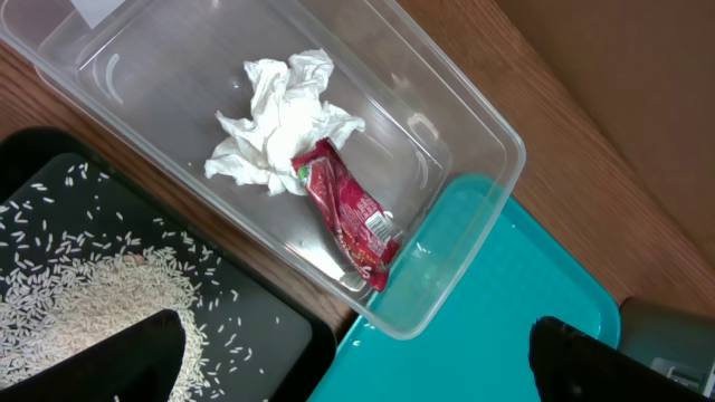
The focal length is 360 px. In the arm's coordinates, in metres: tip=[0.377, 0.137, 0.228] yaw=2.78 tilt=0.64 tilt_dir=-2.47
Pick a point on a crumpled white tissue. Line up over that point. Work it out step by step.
Crumpled white tissue: at (279, 123)
Going straight down, the gripper lands at: (258, 261)
Error right in the image ≈ 0.006 m
Error up in the image ≈ 0.107 m
Image right, in the arm's axes = (cos(yaw), sin(yaw)) = (cos(2.78), sin(2.78)) = (-0.935, 0.354)
Image up, in the arm's axes = (-sin(yaw), cos(yaw)) = (-0.354, -0.935)
Move = error right × image right + error up × image up = 0.006 × (-0.935, 0.354) + 0.107 × (-0.354, -0.935) = (-0.043, -0.098) m
Goal = tip + move = (0.377, 0.137) + (-0.043, -0.098) = (0.334, 0.039) m
Distance to move = √((-0.043)² + (-0.098)²) = 0.107 m
Lined up to begin with (within 0.02 m)? 0.107 ≥ 0.02, so no
